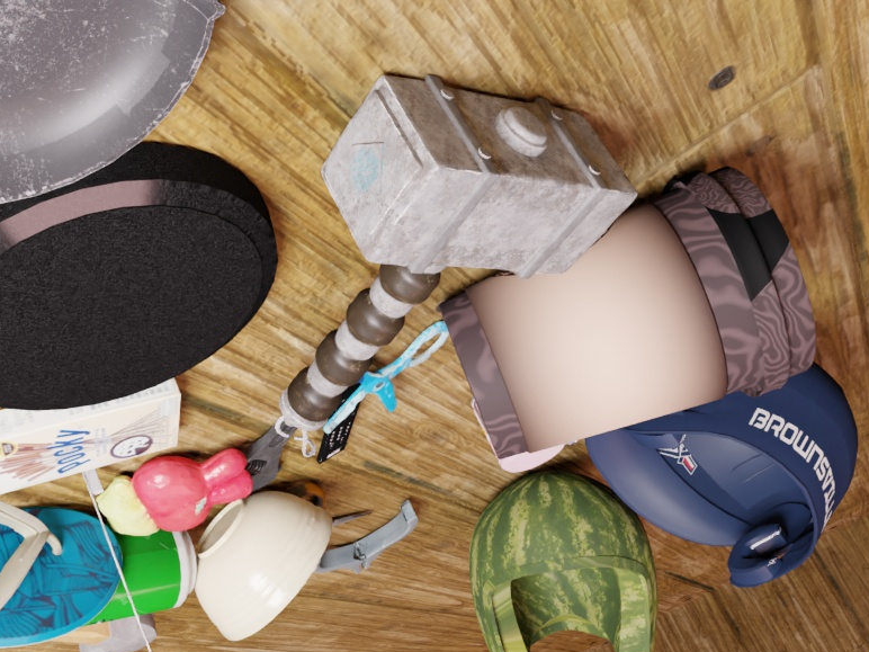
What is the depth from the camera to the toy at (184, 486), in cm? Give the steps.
Edges: (98, 501), (252, 485)
Physical span parallel to the image plane ≈ 13.2 cm
Span in pixels = √((252 − 98)² + (501 − 485)²) = 155 px
Focal length ≈ 1030 px
Depth = focal length × physical span ÷ span in pixels = 1030 × 13.2 ÷ 155 = 87.7 cm
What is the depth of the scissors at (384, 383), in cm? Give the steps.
Edges: (324, 431), (444, 323)
Physical span parallel to the image plane ≈ 13.1 cm
Span in pixels = √((444 − 324)² + (431 − 323)²) = 161 px
Depth = focal length × physical span ÷ span in pixels = 1030 × 13.1 ÷ 161 = 83.8 cm
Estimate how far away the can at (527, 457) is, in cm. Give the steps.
Edges: (470, 403), (563, 448)
Physical span parallel to the image plane ≈ 9.9 cm
Span in pixels = √((563 − 470)² + (448 − 403)²) = 103 px
Depth = focal length × physical span ÷ span in pixels = 1030 × 9.9 ÷ 103 = 99.0 cm
